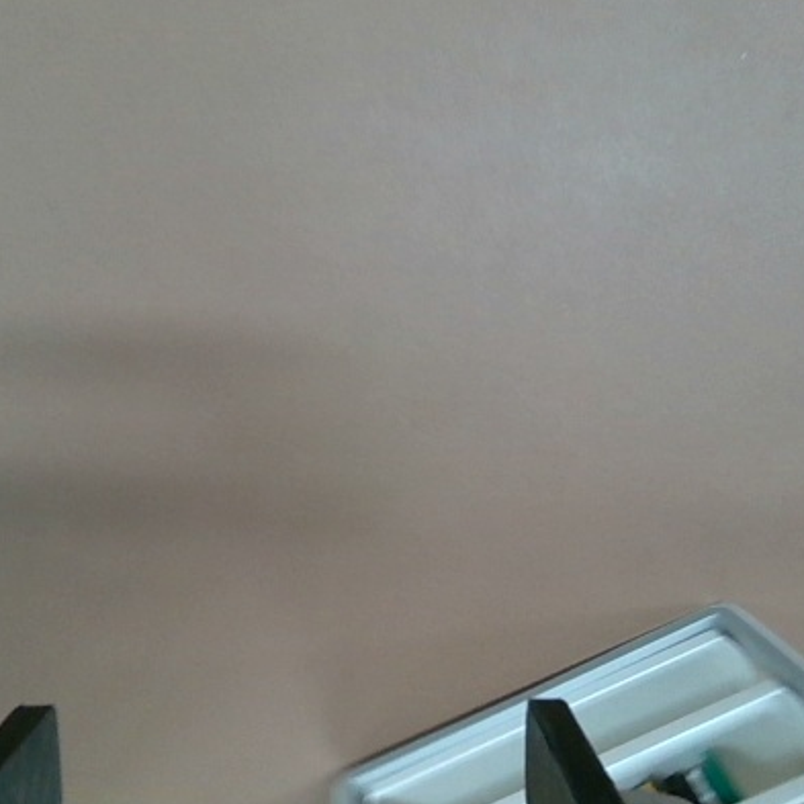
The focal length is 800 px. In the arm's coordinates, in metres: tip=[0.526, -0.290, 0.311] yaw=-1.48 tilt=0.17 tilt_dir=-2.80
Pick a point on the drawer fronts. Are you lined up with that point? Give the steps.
Drawer fronts: pixel (672, 694)
Going straight down, the gripper lands at: (304, 390)
Gap right in the image ≈ 0.222 m
Gap up in the image ≈ -0.191 m
Image right, in the arm's axes = (cos(yaw), sin(yaw)) = (cos(-1.48), sin(-1.48)) = (0.091, -0.996)
Image up, in the arm's axes = (-sin(yaw), cos(yaw)) = (0.996, 0.091)
Move = gap right · image right + gap up · image up = 0.222 · (0.091, -0.996) + (-0.191) · (0.996, 0.091) = (-0.170, -0.238) m
Target = tip + move = (0.526, -0.290) + (-0.170, -0.238) = (0.356, -0.528) m
Distance to move = √((-0.170)² + (-0.238)²) = 0.292 m
Lined up (within 0.02 m)? 0.292 ≥ 0.02, so no
